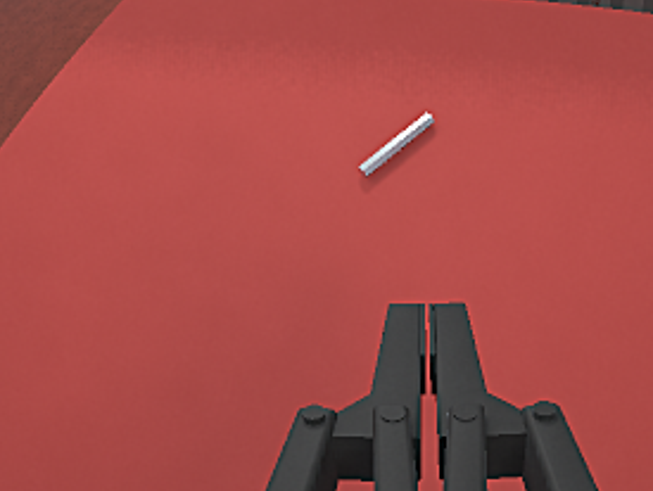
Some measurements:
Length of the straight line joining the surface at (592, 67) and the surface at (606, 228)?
13.4 cm

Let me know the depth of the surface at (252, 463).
27.6 cm

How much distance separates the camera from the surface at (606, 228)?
29.9 cm

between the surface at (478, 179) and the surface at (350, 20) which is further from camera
the surface at (350, 20)

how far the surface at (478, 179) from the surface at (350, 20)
19.0 cm

